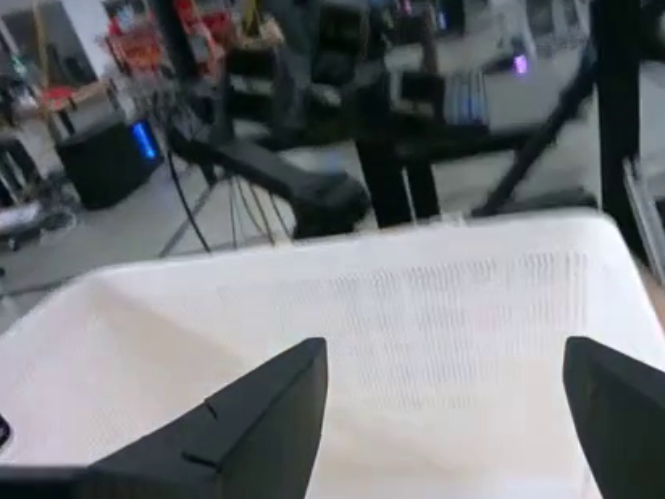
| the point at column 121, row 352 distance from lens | 39.2 centimetres |
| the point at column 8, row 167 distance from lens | 430.7 centimetres |
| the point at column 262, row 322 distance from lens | 36.2 centimetres |
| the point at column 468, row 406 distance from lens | 34.7 centimetres |
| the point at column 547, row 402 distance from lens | 32.7 centimetres |
